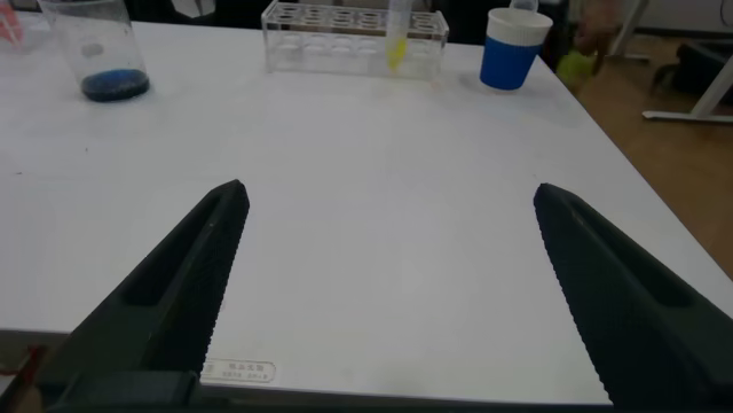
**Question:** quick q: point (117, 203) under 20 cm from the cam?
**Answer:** No

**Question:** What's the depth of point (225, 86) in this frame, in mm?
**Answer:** About 475 mm

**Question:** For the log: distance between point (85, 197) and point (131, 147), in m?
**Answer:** About 0.076 m

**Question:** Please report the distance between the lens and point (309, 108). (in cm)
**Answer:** About 44.5 cm

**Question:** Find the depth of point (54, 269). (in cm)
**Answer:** About 26.0 cm

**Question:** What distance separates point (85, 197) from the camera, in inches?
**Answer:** About 12.4 in

